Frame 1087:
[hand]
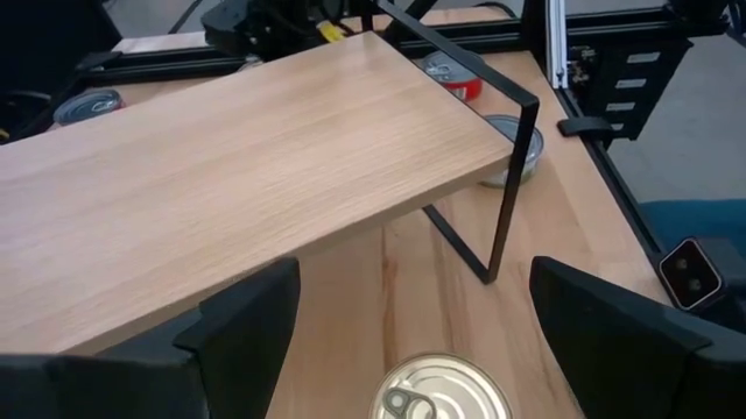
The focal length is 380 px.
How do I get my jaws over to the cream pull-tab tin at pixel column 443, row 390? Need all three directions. 1.2in to the right, 5.0in down and 3.3in forward
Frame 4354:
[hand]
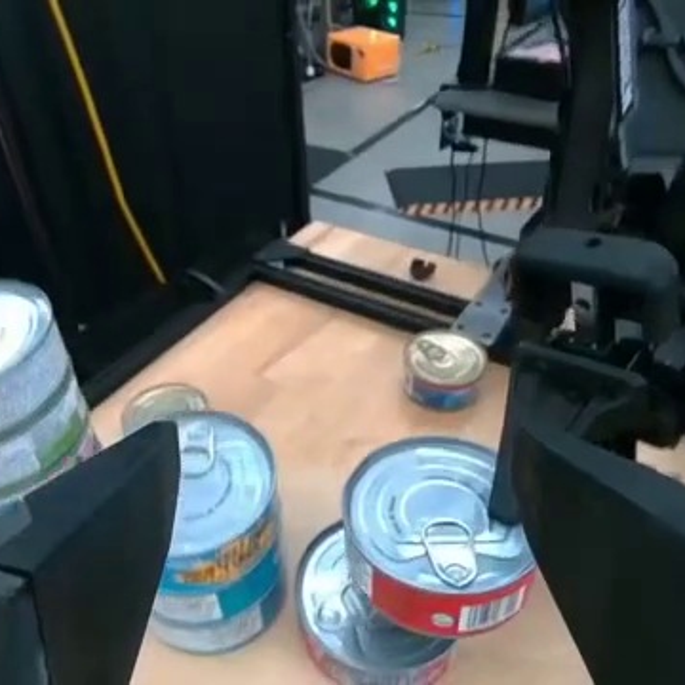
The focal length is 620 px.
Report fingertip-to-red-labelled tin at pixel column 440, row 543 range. 6.6in
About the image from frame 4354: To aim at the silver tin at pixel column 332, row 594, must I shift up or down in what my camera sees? down
